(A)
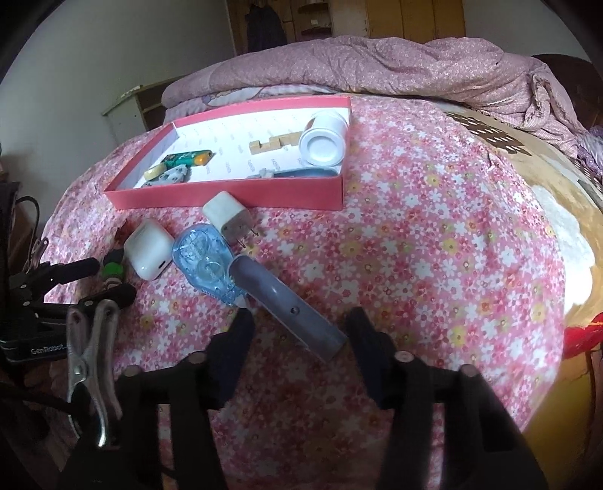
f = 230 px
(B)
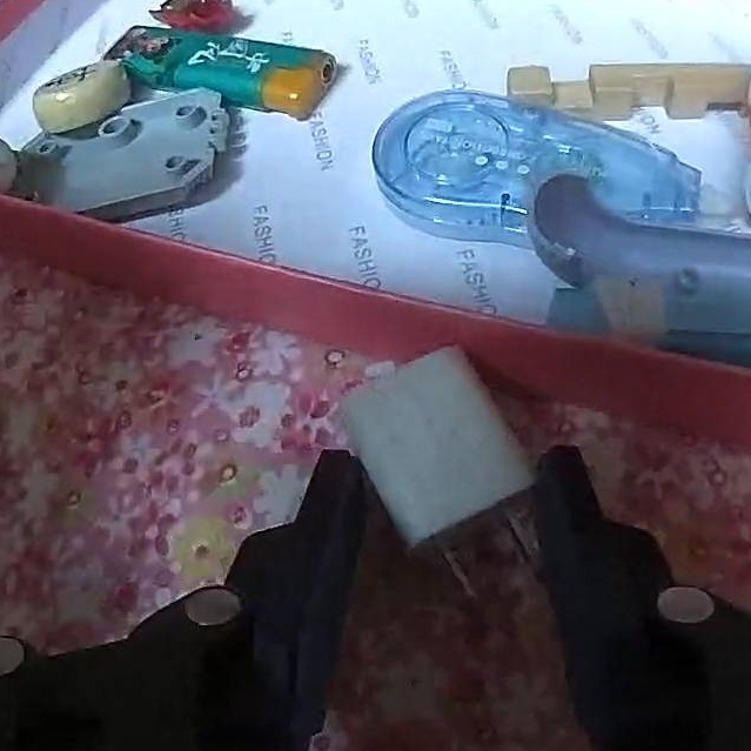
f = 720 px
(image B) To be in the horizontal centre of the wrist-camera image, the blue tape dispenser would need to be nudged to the left.
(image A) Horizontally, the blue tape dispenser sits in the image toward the left.
